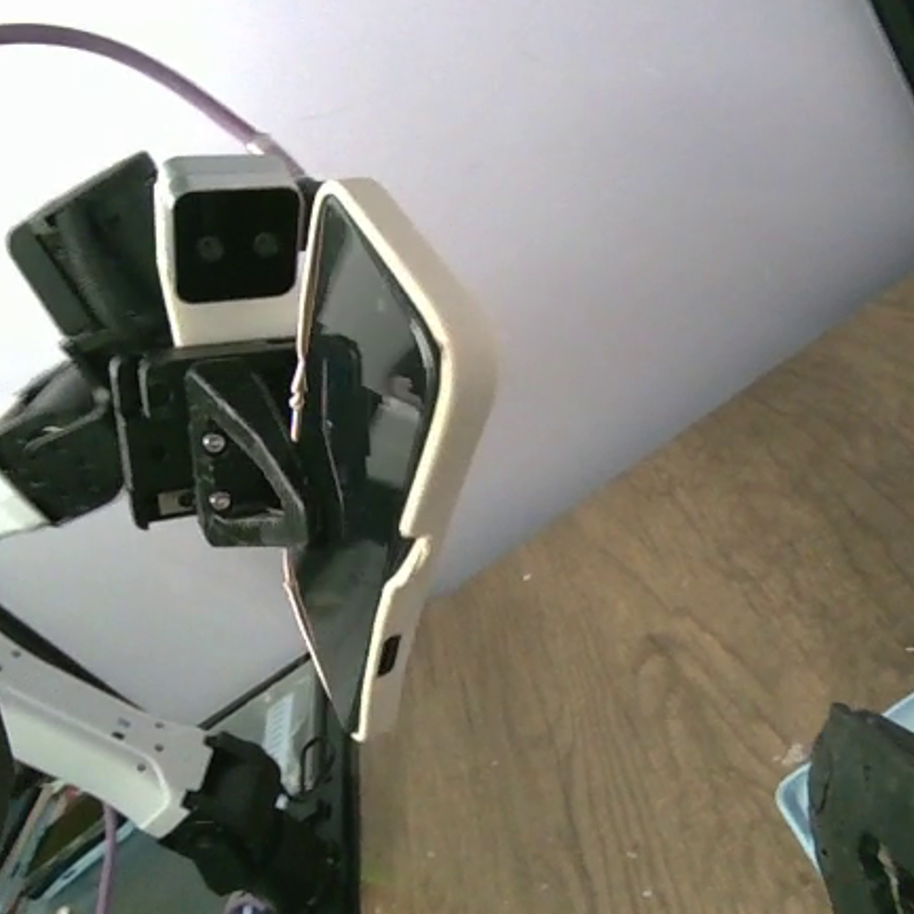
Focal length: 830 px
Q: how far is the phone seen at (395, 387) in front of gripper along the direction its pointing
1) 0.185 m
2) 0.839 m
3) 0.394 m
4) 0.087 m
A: 4)
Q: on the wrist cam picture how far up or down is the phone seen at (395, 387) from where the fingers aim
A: Up: 0.014 m.
